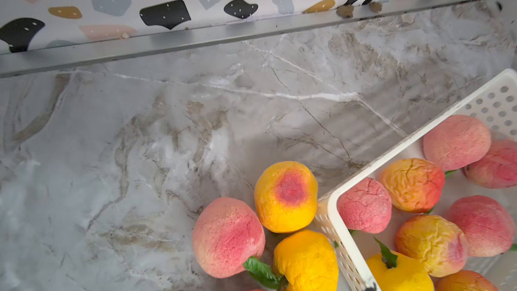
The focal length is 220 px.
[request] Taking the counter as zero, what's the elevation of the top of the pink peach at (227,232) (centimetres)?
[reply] 6.8 cm.
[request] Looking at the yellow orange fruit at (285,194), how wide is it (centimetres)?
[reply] 6.2 cm.
